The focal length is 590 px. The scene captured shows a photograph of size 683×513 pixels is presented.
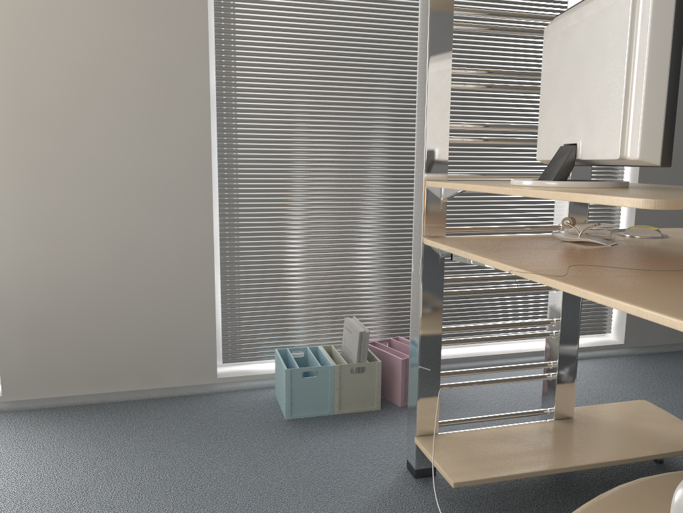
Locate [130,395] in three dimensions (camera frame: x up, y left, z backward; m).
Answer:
(-0.55, 0.84, -2.34)

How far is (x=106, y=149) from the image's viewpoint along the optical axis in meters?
2.20

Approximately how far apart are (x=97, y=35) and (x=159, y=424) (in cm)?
142

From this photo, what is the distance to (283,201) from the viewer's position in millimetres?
2473

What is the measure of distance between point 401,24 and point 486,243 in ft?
4.41

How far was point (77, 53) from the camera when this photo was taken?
2.13 m

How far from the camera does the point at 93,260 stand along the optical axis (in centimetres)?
225

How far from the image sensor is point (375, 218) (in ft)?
8.50

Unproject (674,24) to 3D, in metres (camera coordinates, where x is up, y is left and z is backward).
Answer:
(0.40, -0.57, -1.02)

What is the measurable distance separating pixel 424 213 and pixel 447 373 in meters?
0.50

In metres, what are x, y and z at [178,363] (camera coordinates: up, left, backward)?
(-0.43, 0.66, -2.40)

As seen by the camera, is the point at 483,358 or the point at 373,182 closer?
the point at 373,182

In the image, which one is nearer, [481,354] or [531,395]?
[531,395]

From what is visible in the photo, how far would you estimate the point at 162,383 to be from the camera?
2.39m

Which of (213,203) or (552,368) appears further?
(213,203)

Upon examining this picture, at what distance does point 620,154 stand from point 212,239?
1.63 meters

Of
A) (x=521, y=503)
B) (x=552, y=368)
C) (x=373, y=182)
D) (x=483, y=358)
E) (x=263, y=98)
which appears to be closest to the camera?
(x=521, y=503)

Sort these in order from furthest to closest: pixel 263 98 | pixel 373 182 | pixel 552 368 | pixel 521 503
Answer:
pixel 373 182 > pixel 263 98 > pixel 552 368 > pixel 521 503

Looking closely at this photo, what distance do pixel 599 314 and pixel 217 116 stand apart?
208 cm

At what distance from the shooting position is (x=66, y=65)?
2124 millimetres

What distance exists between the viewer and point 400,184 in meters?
2.60

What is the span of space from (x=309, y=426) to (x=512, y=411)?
0.78m

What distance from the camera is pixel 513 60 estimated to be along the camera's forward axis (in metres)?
2.65
